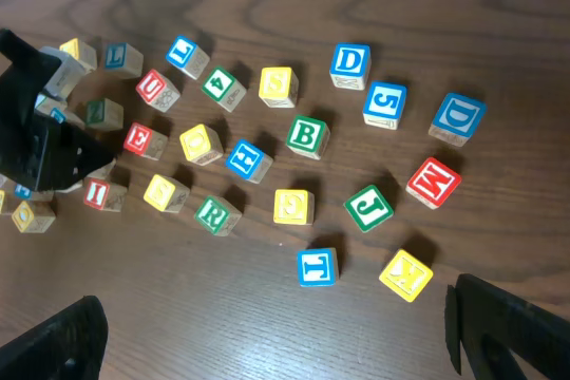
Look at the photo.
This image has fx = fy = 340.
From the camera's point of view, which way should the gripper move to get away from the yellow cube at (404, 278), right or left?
left
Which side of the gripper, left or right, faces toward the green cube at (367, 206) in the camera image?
right
